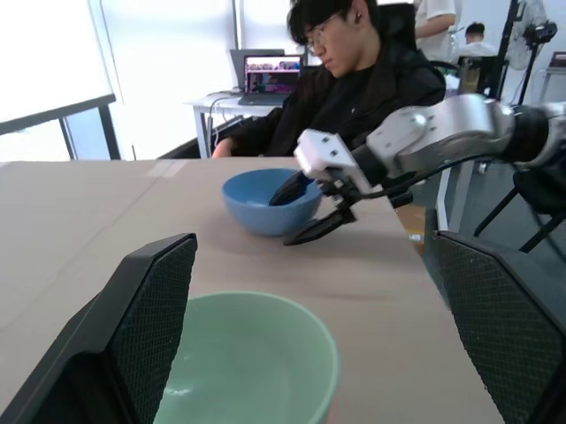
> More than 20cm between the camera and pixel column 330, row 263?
yep
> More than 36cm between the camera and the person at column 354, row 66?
yep
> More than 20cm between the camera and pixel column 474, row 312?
nope
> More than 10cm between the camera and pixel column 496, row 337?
nope
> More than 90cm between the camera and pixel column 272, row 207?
nope
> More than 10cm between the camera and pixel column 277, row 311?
yep
